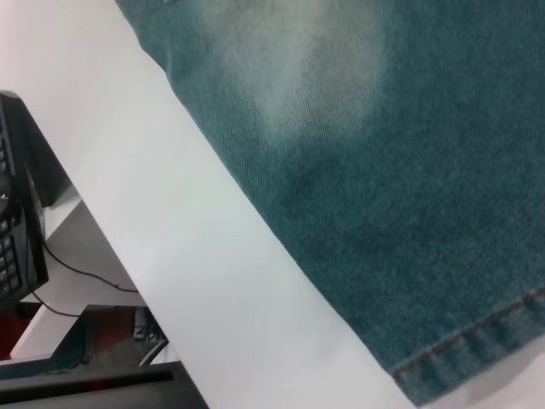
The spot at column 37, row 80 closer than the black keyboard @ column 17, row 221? yes
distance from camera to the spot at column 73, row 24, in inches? About 15.3 inches from the camera.
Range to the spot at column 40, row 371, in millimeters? It's roughly 944 millimeters from the lens.
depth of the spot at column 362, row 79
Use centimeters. Roughly 25.1 centimeters.
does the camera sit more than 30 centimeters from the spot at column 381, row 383 no
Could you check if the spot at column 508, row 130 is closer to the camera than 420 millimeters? yes
